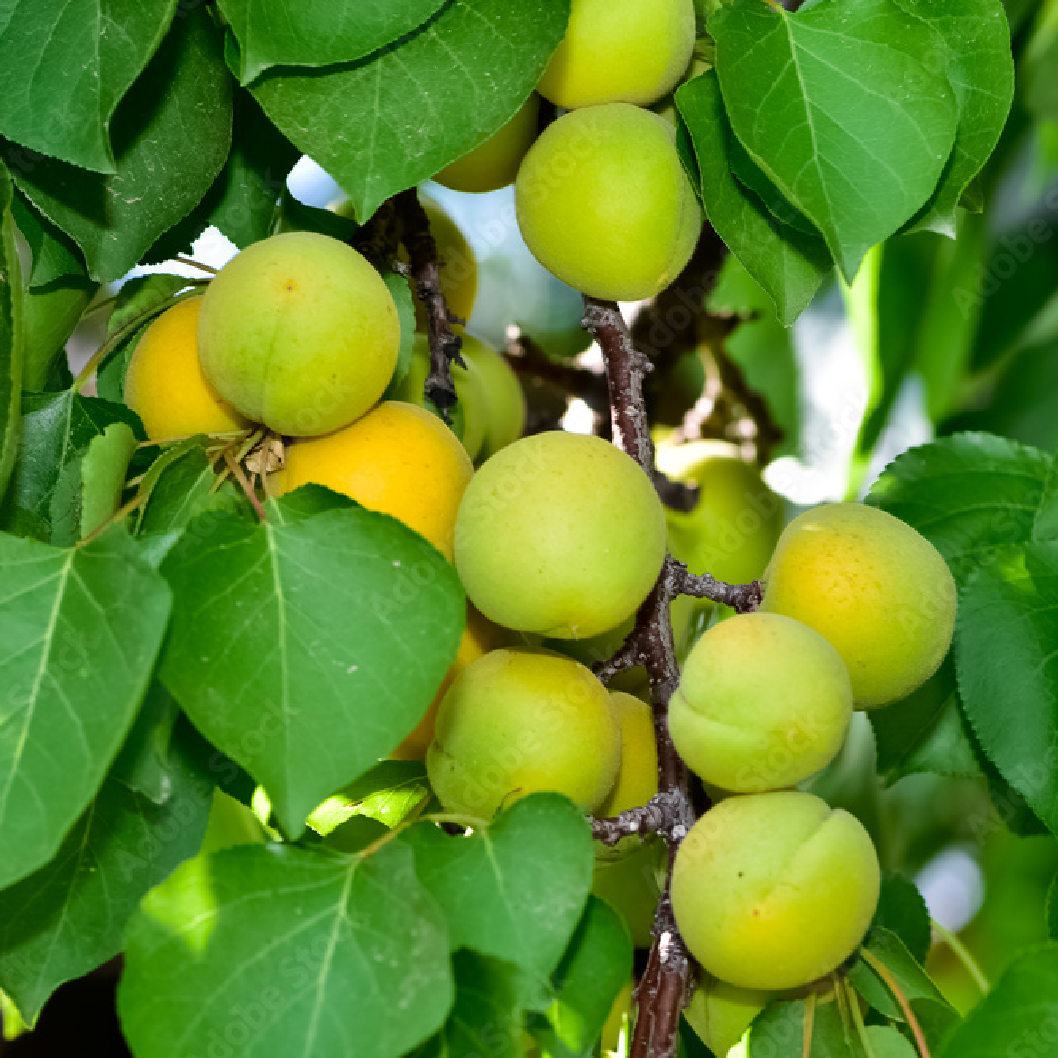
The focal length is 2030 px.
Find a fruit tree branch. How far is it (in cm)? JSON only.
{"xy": [430, 302], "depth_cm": 42.7}
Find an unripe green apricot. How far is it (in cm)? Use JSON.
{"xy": [559, 536], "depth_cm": 36.1}
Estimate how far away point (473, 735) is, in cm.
37.4
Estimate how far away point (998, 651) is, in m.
0.417
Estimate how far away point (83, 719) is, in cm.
33.4
